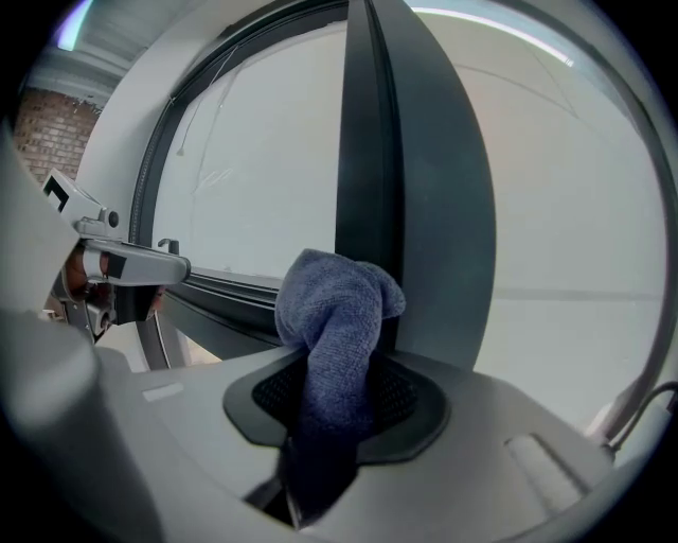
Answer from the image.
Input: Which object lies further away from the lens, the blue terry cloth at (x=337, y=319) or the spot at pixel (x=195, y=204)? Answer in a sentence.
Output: The spot at pixel (x=195, y=204), it's more distant.
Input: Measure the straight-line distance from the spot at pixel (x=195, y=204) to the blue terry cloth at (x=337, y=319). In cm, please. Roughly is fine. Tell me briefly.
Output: Around 45 cm, point to point.
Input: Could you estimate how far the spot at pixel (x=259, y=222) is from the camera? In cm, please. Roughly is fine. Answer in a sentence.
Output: It's roughly 24 cm from the lens.
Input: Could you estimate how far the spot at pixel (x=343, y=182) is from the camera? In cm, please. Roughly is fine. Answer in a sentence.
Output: It's 11 cm away.
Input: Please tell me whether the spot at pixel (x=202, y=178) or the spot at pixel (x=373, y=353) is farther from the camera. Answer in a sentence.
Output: The spot at pixel (x=202, y=178), it's more distant.
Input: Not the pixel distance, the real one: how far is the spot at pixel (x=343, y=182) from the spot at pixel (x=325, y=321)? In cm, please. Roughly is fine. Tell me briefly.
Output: 10 cm or so.
